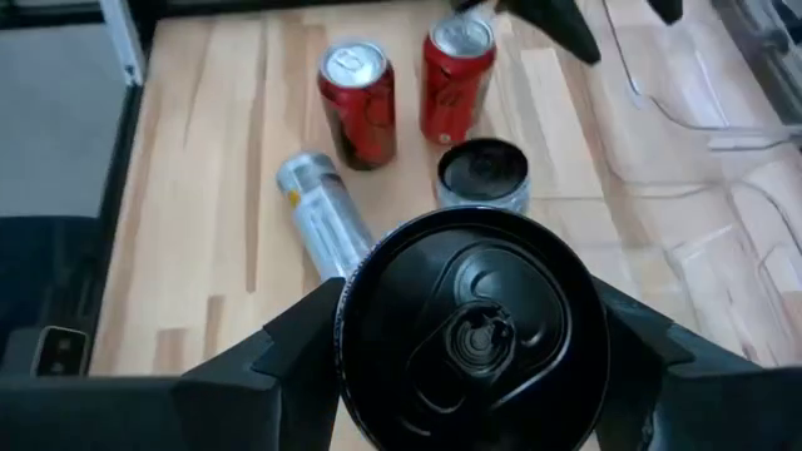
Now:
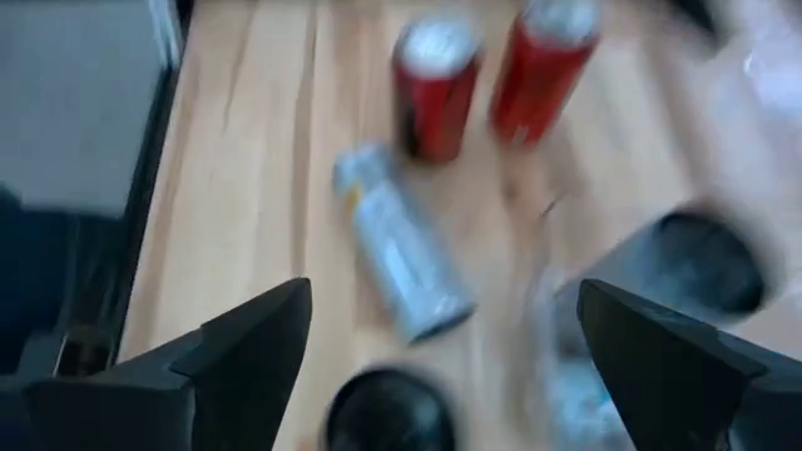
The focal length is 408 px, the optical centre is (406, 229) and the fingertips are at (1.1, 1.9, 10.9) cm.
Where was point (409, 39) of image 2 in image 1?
[328, 62]
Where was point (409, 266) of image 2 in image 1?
[341, 256]
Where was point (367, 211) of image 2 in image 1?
[306, 209]
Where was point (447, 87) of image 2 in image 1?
[365, 101]
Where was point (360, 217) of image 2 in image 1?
[300, 216]
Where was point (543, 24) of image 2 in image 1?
[447, 42]
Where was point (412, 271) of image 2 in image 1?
[344, 261]
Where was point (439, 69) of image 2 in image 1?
[356, 86]
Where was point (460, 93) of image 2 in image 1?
[379, 105]
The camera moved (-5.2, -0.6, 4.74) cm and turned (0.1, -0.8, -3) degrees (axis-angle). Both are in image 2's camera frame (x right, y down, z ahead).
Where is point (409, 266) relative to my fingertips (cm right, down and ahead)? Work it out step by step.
Same point in image 1: (341, 256)
Lens distortion: small
With the camera's turn undone = (341, 256) rotated by (-0.1, 0.8, 3) degrees = (345, 253)
Parallax in x = 345 - 409 = -64 px
Pixels from centre = 345 - 406 = -61 px
Depth = (focal length * move right - pixels from centre * move ahead) / parallax = (408 * (-5.2) - (-61) * 4.74) / (-64) = (-2121.6 - (-289.14)) / (-64) = -1832.46 / (-64) = 28.6 cm
Right of the camera = (x - centre x) * depth / focal length = (409 - 406) * 28.6 / 408 = 0.2 cm
Down from the camera = (y - centre y) * depth / focal length = (266 - 229) * 28.6 / 408 = 2.6 cm
Offset = (right, down, depth) - fingertips = (0.2, 2.6, 28.6) - (1.1, 1.9, 10.9) = (-0.9, 0.7, 17.7) cm
Between the fingers? no
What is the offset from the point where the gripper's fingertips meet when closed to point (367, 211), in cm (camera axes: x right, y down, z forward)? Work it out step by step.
Same point in image 1: (306, 209)
Lens distortion: small
With the camera's turn undone = (306, 209) rotated by (-0.1, 0.8, 3) degrees = (313, 205)
Parallax in x = 313 - 367 = -54 px
Pixels from centre = 313 - 406 = -93 px
Depth = (focal length * move right - pixels from centre * move ahead) / parallax = (408 * (-5.2) - (-93) * 4.74) / (-54) = (-2121.6 - (-440.82)) / (-54) = -1680.78 / (-54) = 31.1 cm
Right of the camera = (x - centre x) * depth / focal length = (367 - 406) * 31.1 / 408 = -3.0 cm
Down from the camera = (y - centre y) * depth / focal length = (211 - 229) * 31.1 / 408 = -1.4 cm
Offset = (right, down, depth) - fingertips = (-3.0, -1.4, 31.1) - (1.1, 1.9, 10.9) = (-4.1, -3.3, 20.2) cm
Between the fingers? no
